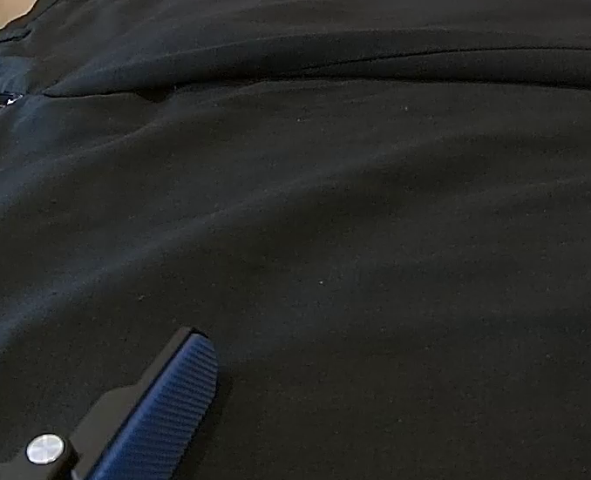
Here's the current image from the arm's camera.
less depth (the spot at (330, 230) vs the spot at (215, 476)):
spot at (215, 476)
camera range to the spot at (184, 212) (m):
0.174
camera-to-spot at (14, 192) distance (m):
0.197
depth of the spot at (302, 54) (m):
0.231
